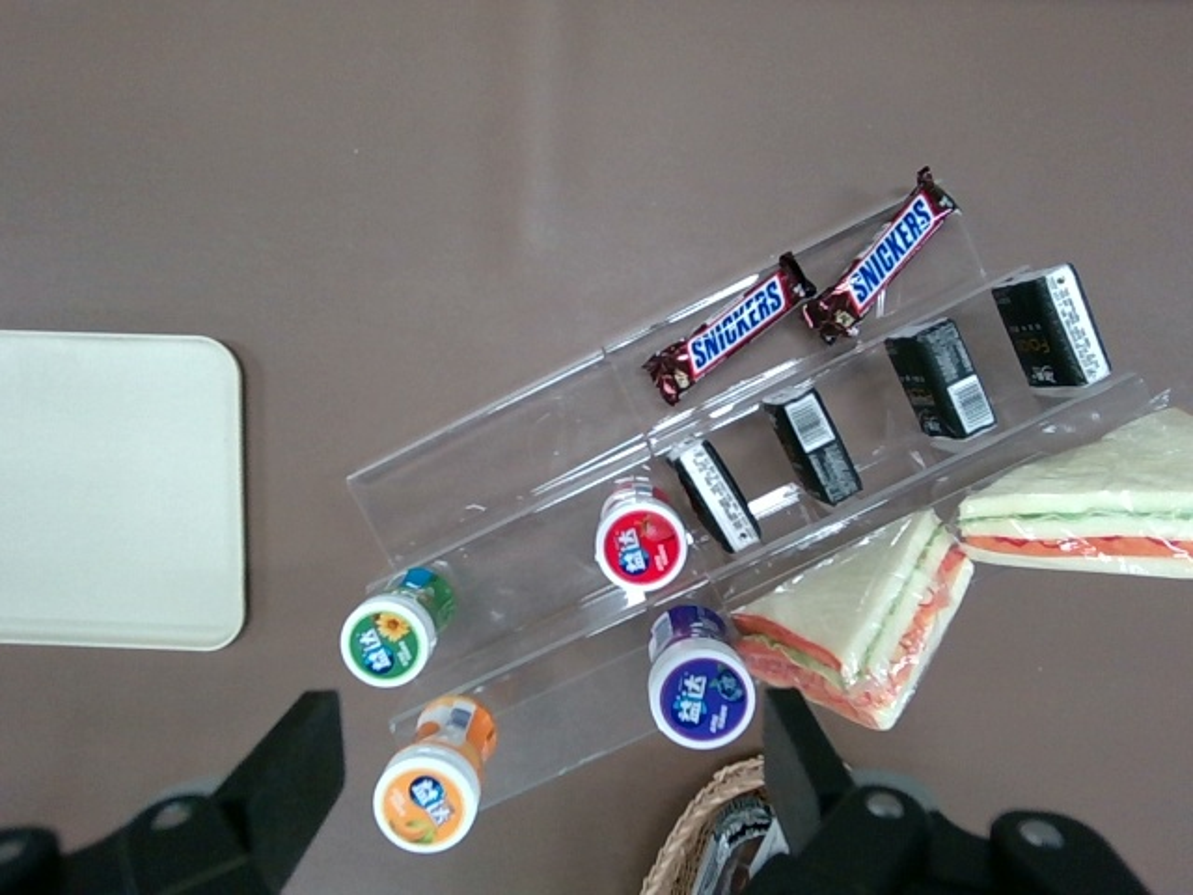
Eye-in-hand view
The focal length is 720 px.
1. Does the green gum have a width larger than 0.093 m? Return a boolean.
False
2. how long is the green gum actually, not in the image
No need to be exact.
0.09 m end to end.
3. Estimate the camera's range to the cream tray. No need to be exact.
I'd say 0.60 m.
4. Depth reading at the orange-lidded bottle? No need to be exact.
0.38 m or so.
5. How far does the green gum lie from the point of view of this shot? No need to be exact.
Roughly 0.44 m from the viewpoint.
